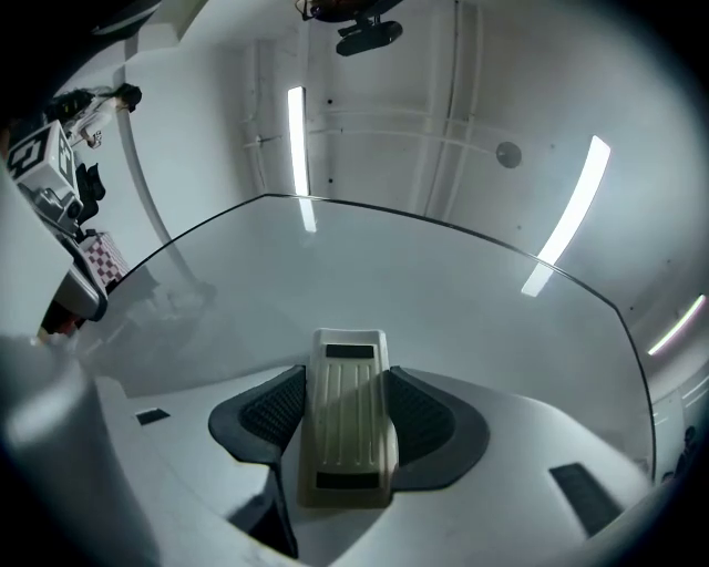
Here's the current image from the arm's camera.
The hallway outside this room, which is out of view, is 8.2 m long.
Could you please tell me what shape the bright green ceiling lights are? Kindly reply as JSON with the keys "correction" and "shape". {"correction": "The ceiling lights are white, not bright green.", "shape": "long strips"}
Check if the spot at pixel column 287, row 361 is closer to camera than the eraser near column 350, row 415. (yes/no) No
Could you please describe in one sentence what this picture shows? A wide-angle gripper camera view shows a pale ribbed object between two black pads in front of a large grey panel, in a room with white strip lights overhead.
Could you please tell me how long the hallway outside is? It is 8.2 m long.
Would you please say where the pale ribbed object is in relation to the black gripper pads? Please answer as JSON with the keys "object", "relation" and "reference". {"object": "pale ribbed object", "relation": "between", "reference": "black gripper pads"}
